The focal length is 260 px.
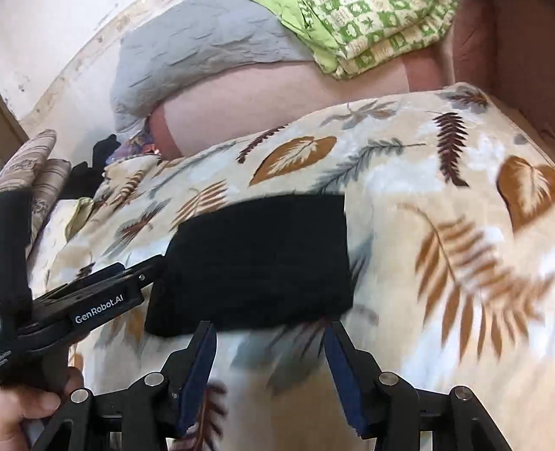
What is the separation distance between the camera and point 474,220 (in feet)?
0.715

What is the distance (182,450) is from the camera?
152 millimetres

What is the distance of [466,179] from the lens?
10.35 inches

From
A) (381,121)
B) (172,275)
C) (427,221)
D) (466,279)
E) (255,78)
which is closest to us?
(466,279)

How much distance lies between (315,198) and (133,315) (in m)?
0.258

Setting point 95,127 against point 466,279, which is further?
point 95,127

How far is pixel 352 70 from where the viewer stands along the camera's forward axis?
47.5 centimetres

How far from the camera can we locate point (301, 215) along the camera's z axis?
0.242 meters

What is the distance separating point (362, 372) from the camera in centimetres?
7.7

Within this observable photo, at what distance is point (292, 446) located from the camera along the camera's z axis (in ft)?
0.458

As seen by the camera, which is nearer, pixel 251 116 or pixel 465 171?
pixel 465 171

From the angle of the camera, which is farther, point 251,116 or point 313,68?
point 251,116

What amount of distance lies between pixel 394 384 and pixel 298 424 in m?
0.128

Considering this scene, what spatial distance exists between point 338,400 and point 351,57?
1.817 feet

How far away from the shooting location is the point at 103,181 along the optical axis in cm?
76.1

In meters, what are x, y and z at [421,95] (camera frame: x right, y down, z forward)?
(0.311, -0.294, 0.464)

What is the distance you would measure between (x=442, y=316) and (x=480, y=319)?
0.113 ft

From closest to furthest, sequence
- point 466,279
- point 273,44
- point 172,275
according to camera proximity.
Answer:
1. point 466,279
2. point 172,275
3. point 273,44

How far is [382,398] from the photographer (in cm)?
6.4

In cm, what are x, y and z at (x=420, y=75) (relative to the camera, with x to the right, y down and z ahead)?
(33.5, -36.5, 48.3)

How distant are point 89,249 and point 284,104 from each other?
1.794 ft

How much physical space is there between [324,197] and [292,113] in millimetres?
413

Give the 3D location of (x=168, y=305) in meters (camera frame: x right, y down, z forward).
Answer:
(-0.104, 0.075, 0.230)
